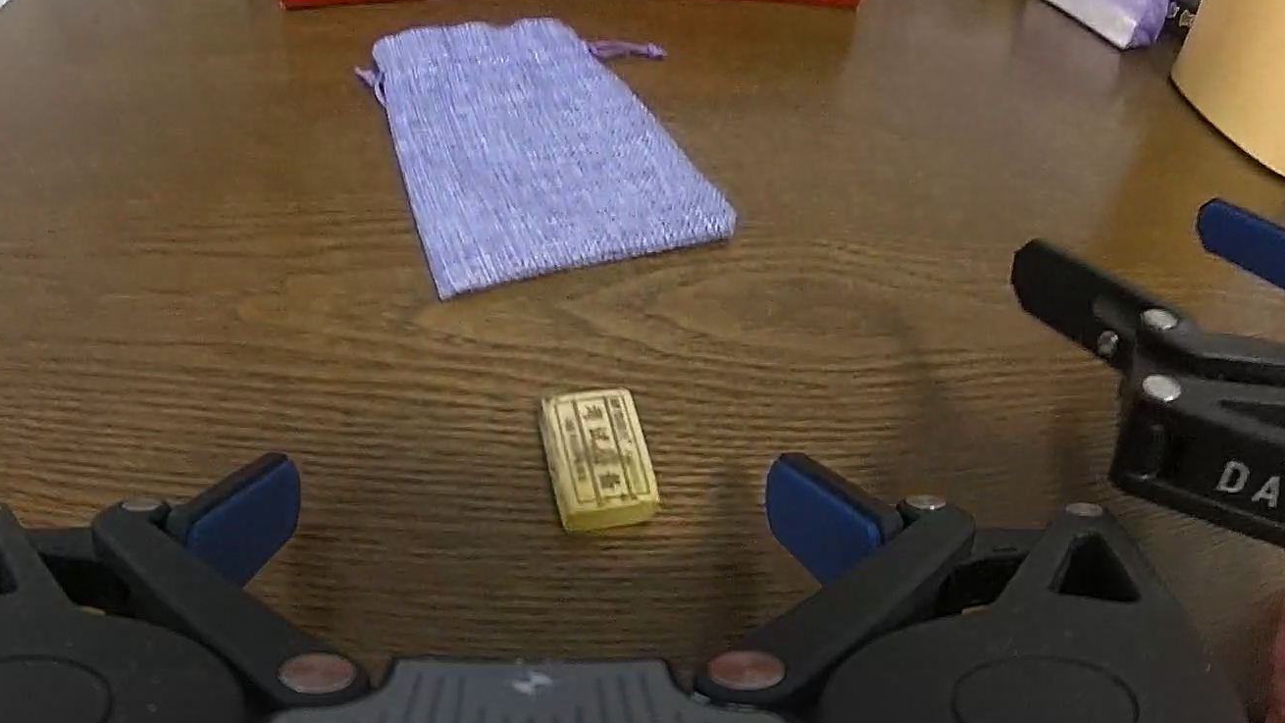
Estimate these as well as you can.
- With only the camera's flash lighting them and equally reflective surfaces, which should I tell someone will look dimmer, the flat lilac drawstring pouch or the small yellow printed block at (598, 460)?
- The flat lilac drawstring pouch.
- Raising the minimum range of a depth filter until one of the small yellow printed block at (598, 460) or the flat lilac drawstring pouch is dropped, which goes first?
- The small yellow printed block.
